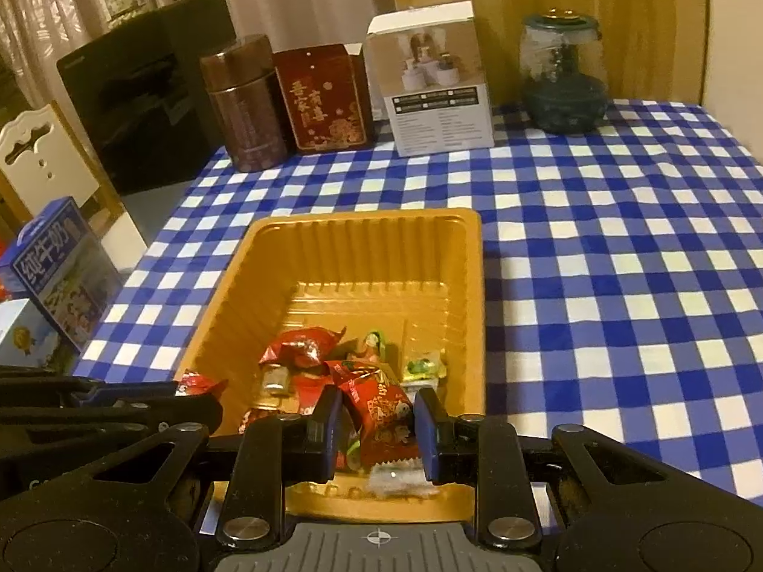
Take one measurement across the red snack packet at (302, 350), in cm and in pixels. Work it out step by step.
Actual span ~ 3.2 cm
Endpoints: (302, 328), (302, 368)
Span in the image = 368 - 328 = 40 px
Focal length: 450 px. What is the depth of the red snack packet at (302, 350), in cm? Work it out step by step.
Distance = focal length * actual span / span in the image = 450 * 3.2 / 40 = 36.0 cm
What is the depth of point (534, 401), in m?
0.310
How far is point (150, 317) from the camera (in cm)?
46.1
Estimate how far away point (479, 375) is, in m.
0.269
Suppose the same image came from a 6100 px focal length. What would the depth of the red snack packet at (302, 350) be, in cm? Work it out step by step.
Distance = focal length * actual span / span in the image = 6100 * 3.2 / 40 = 488.0 cm
